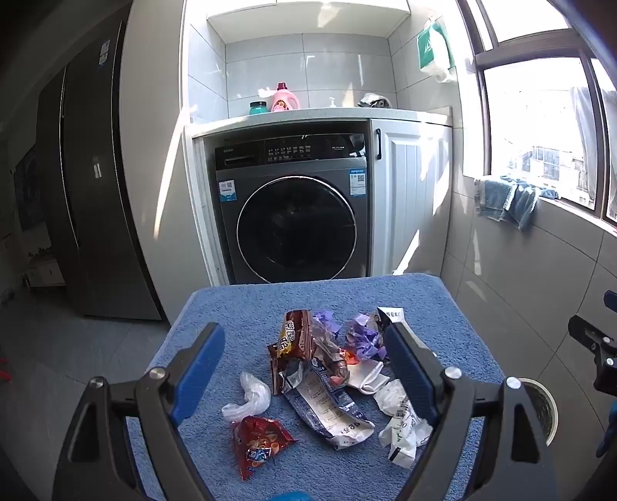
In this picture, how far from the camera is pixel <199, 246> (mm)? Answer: Approximately 889 millimetres
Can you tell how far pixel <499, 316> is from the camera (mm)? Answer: Approximately 651 millimetres
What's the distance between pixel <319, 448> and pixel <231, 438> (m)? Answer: Approximately 0.110 metres
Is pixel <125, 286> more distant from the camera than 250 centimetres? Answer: No
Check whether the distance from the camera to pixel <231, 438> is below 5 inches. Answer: No
